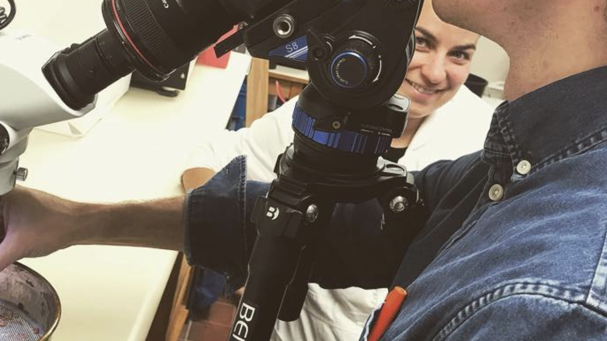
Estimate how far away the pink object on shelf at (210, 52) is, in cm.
253.1
